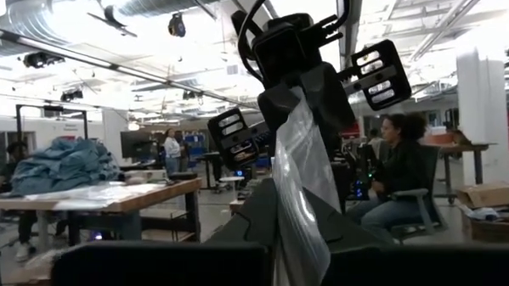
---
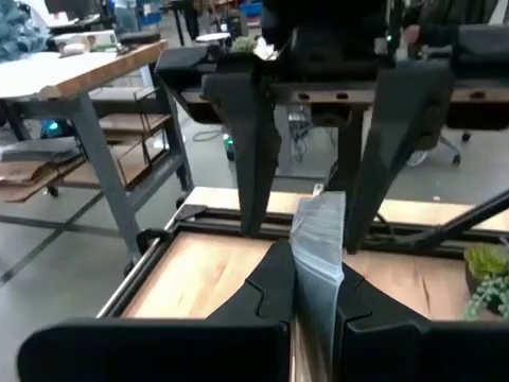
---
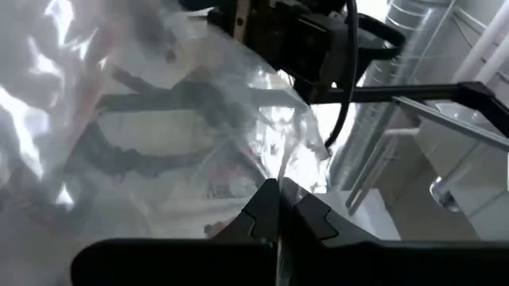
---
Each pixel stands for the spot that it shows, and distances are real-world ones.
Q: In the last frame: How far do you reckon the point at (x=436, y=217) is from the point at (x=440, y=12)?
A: 1.61 meters
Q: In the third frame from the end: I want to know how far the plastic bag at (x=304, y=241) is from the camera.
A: 0.07 meters
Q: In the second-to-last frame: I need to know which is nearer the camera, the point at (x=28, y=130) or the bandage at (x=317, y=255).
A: the bandage at (x=317, y=255)
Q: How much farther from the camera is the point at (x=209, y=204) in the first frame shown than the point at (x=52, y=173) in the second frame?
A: 3.03 meters
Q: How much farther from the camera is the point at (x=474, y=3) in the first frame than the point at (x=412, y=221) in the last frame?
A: 1.46 meters
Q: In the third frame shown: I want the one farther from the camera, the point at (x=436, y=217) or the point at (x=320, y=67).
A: the point at (x=436, y=217)
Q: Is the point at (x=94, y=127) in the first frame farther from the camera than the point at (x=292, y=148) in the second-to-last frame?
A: yes
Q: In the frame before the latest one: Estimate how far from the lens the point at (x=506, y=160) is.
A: 2.45 meters
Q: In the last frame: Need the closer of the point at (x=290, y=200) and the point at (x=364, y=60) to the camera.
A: the point at (x=290, y=200)
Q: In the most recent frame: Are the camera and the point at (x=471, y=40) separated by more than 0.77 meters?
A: yes
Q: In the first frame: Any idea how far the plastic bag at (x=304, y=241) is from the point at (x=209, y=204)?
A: 5.12 meters
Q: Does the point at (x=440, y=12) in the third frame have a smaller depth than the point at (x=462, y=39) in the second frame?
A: no
